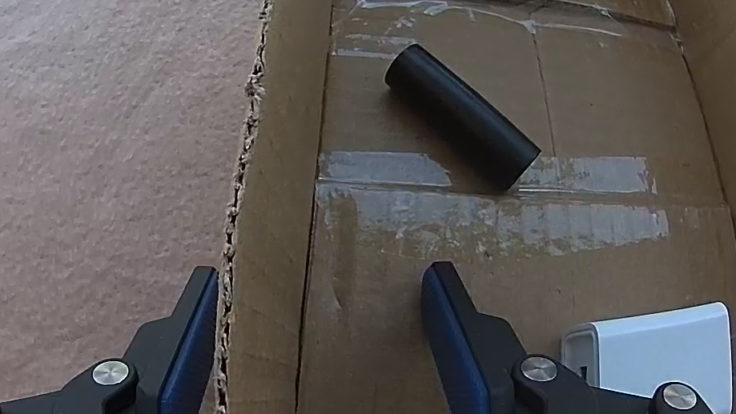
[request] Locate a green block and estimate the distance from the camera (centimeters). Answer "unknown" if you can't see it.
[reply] unknown
[request] Length of the black cylinder (longest side) in centimeters? Answer "unknown" if you can't see it.
[reply] ~5.2 cm
[request] Where in the image can you see the white block? Answer "unknown" if you can't see it.
[reply] (665,355)
